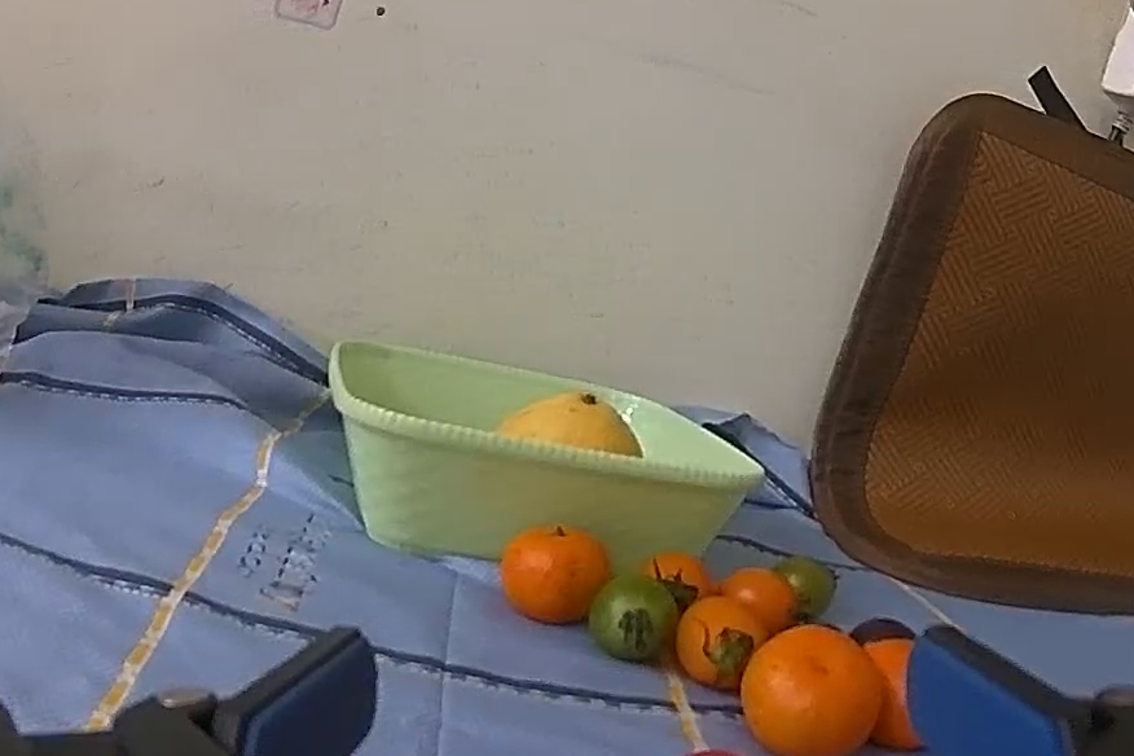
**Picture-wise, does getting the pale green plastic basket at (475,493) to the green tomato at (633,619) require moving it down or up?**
Down

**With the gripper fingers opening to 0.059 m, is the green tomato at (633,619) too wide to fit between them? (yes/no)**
No

